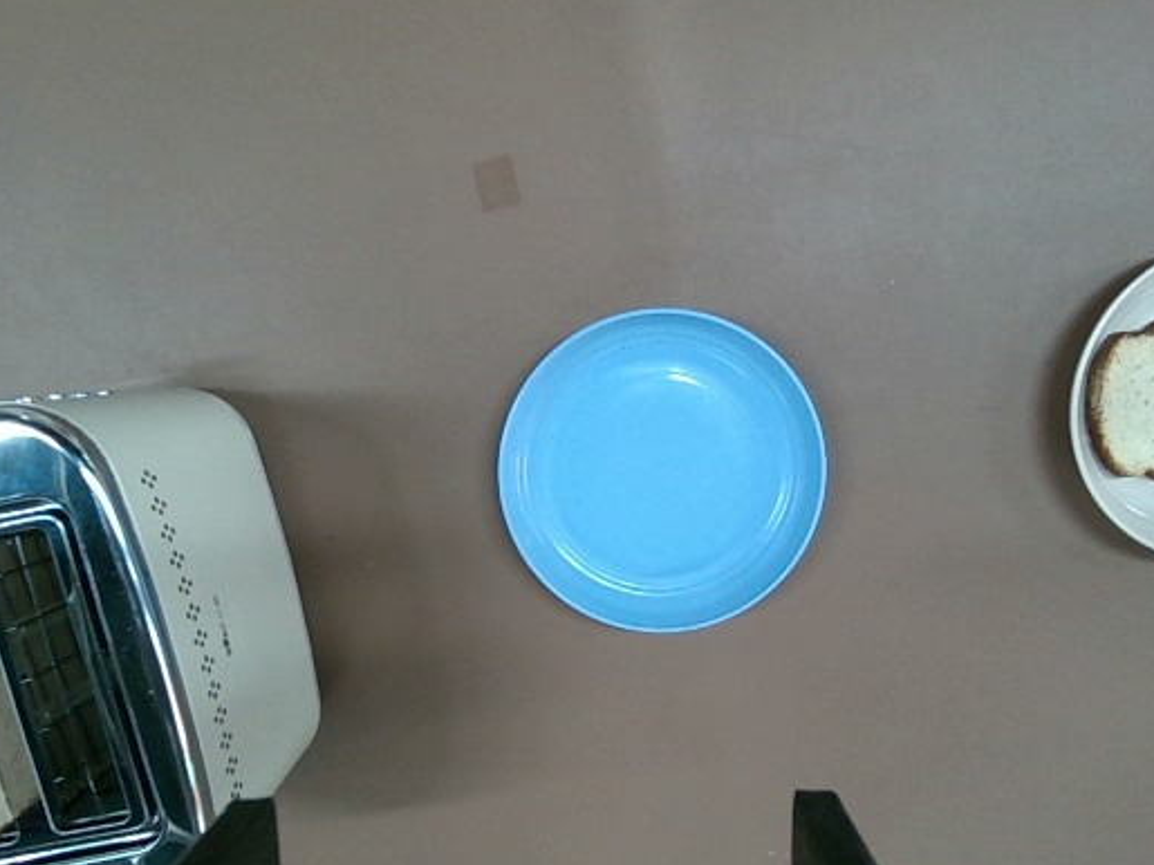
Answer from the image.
In a right-to-left scan of the image, is the toaster met before or after the midpoint? Answer: After.
If I push the toaster from its left side, will it move toward the centre or away from the centre of the photo? Answer: Toward the centre.
